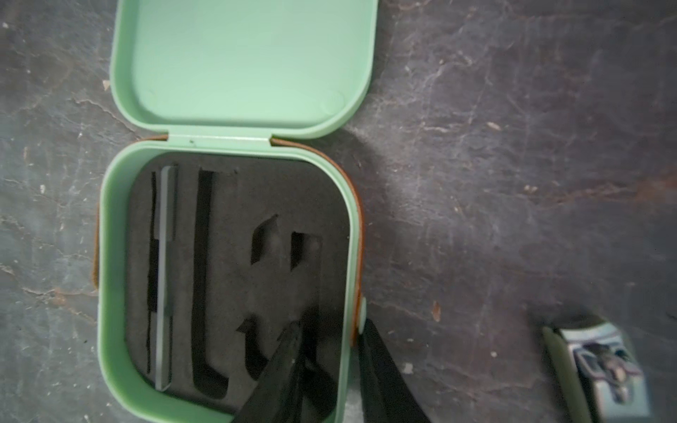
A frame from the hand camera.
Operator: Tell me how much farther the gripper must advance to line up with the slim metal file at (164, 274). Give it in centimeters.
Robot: 1.3 centimeters.
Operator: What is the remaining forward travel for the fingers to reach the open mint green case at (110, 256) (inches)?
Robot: 0.7 inches.
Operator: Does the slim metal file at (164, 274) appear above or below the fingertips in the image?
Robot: Above.
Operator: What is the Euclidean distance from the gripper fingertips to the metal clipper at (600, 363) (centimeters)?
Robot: 8.5 centimeters.
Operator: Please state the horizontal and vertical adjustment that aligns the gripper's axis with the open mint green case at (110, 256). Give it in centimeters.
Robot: 9.5 centimeters left, 2.5 centimeters up.
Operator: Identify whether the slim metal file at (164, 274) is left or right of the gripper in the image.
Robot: Left.
